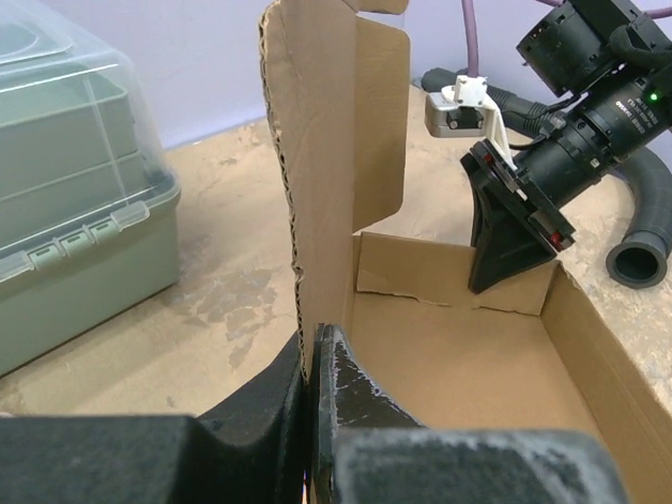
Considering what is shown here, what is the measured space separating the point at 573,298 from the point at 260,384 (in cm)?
35.9

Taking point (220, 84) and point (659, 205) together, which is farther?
point (220, 84)

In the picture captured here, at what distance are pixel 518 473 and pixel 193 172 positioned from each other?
0.599m

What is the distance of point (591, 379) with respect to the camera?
35.4cm

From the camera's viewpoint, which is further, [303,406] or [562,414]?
[562,414]

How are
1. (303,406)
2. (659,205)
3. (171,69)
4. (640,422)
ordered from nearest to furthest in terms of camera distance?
1. (303,406)
2. (640,422)
3. (659,205)
4. (171,69)

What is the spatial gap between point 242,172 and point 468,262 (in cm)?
32.0

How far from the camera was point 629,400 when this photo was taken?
0.309m

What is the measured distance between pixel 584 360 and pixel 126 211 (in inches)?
14.65

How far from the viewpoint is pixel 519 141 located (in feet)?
2.310

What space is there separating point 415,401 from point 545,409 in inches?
4.06

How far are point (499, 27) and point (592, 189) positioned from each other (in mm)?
319

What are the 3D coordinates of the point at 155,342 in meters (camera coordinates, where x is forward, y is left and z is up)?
(0.393, 0.153, -0.077)

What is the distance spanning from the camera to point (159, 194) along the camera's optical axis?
36.0cm

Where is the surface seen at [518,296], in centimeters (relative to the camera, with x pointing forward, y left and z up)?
(42.6, -17.0, -4.2)

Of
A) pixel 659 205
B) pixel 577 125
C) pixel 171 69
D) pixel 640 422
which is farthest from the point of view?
pixel 171 69

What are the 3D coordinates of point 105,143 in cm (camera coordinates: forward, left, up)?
(31.6, 15.7, 7.4)

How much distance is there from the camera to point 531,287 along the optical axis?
0.418 m

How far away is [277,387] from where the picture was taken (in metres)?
0.096

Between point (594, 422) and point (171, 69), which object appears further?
point (171, 69)

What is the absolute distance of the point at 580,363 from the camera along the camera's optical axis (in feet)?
1.213

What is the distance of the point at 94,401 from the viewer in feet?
1.147

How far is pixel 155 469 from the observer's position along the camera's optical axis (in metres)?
0.033
